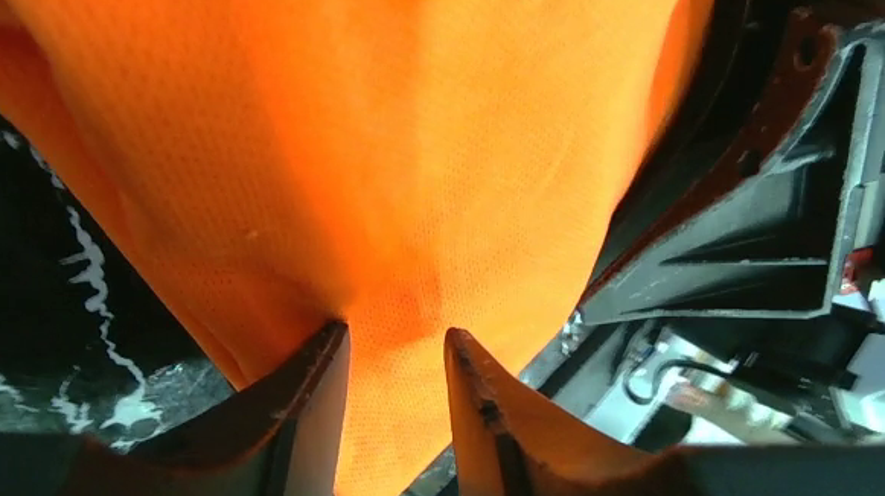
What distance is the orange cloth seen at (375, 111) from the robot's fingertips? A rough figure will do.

6 centimeters

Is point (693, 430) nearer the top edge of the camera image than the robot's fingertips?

no

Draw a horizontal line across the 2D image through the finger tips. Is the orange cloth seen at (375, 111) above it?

yes

